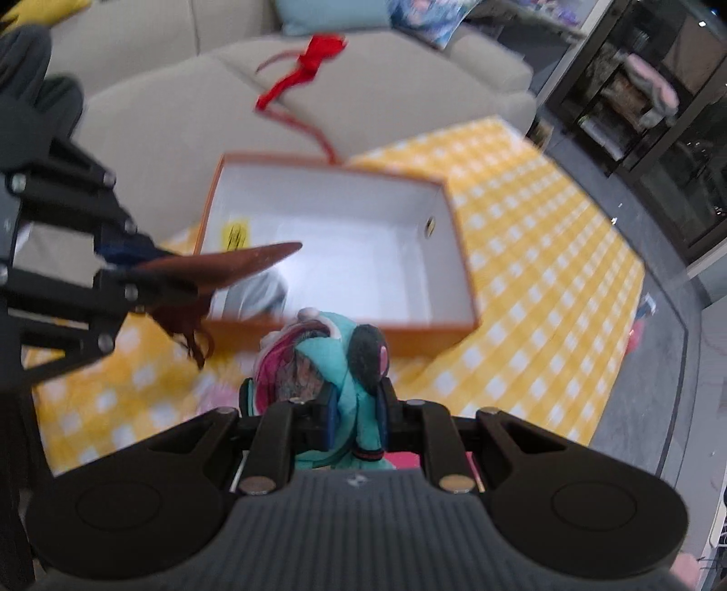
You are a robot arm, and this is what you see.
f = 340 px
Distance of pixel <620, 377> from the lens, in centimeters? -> roughly 100.1 cm
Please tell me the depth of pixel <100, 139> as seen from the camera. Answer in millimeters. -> roughly 450 mm
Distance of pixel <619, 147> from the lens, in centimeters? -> roughly 159.0 cm
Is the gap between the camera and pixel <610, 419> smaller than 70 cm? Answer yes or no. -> no
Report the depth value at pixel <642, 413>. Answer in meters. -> roughly 0.962 m
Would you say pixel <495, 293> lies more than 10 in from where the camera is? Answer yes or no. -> yes
